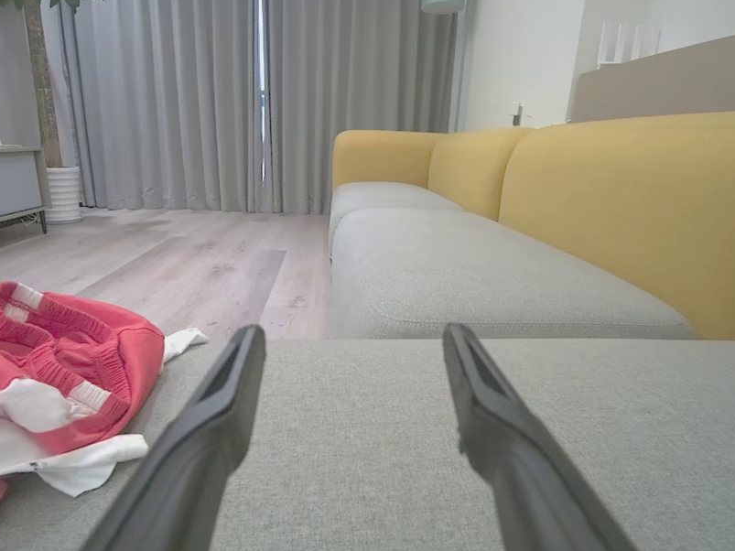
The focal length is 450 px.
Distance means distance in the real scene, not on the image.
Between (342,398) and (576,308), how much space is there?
19.70 inches

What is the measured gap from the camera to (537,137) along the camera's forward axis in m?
1.534

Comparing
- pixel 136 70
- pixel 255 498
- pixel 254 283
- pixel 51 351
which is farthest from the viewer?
pixel 136 70

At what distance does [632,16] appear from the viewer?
1.769 metres

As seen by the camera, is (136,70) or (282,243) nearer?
(282,243)

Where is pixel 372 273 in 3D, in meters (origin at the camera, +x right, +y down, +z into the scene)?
(0.009, -0.004, 0.866)

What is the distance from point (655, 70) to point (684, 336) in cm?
101.7

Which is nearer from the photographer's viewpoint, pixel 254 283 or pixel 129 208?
pixel 254 283

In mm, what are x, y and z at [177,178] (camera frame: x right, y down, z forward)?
(-1546, -785, 3624)

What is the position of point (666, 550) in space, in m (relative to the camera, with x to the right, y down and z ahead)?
(0.160, 0.147, 0.228)

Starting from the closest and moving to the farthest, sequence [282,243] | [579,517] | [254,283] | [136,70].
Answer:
1. [579,517]
2. [254,283]
3. [282,243]
4. [136,70]

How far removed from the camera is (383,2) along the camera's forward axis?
3455 millimetres

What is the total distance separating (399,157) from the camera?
9.339ft

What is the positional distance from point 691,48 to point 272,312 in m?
1.457

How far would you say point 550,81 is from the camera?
6.587 ft

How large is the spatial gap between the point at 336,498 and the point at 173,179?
3.825 meters

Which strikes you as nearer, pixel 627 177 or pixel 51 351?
pixel 51 351

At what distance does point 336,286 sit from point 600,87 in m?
1.257

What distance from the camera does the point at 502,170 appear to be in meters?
1.755

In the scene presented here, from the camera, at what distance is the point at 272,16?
3.403 m

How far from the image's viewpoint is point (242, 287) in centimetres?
182.3

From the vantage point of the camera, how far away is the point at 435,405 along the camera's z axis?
1.137 feet

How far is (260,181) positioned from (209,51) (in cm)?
101.8
